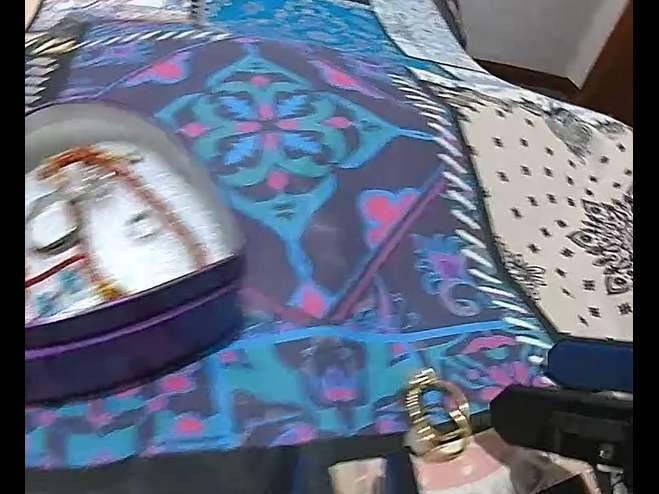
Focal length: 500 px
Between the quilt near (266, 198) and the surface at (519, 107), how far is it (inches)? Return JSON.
{"value_in": 7.6}
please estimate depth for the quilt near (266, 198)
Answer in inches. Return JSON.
{"value_in": 7.4}
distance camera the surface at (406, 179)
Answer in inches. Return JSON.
{"value_in": 8.5}
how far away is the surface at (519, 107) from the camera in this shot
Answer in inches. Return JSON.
{"value_in": 11.6}
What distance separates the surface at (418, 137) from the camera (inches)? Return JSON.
{"value_in": 9.1}
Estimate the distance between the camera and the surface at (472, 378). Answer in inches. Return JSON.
{"value_in": 6.3}
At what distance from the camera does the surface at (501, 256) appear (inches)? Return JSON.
{"value_in": 8.7}
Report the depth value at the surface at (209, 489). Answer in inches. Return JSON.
{"value_in": 4.2}
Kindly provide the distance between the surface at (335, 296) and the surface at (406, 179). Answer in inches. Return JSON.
{"value_in": 3.0}
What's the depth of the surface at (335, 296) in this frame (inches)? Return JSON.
{"value_in": 6.6}
